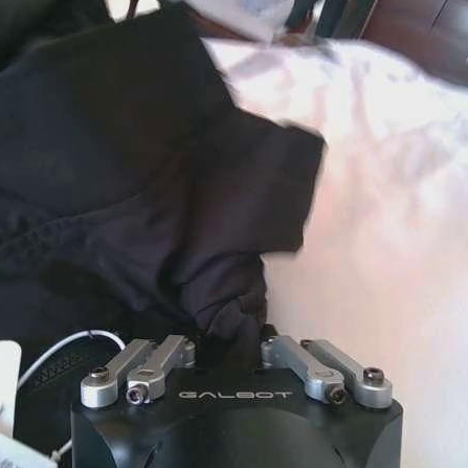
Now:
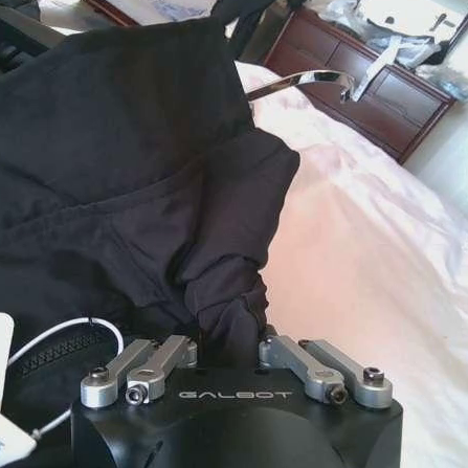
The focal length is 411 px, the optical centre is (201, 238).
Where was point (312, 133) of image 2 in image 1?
[429, 106]
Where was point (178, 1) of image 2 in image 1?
out of view
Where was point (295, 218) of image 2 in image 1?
[428, 207]
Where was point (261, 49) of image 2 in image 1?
[354, 23]
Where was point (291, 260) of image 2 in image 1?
[432, 256]
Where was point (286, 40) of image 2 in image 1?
[382, 8]
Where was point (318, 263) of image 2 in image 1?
[465, 258]
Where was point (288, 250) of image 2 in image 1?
[426, 246]
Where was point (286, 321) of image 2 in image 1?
[438, 331]
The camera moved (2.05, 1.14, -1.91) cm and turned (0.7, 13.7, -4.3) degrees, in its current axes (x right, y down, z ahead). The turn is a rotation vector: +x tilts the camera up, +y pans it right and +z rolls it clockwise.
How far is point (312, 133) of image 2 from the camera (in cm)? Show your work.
In image 1: (429, 106)
Lens distortion: small
With the camera's turn undone = (429, 106) rotated by (-0.7, -13.7, 4.3) degrees = (321, 136)
Disparity in x = 321 - 312 = 9 px, too small to triangulate
Depth ≈ 100.6 cm
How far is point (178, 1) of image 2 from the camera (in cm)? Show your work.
In image 1: out of view, so can't triangulate
Depth ≈ 335.5 cm
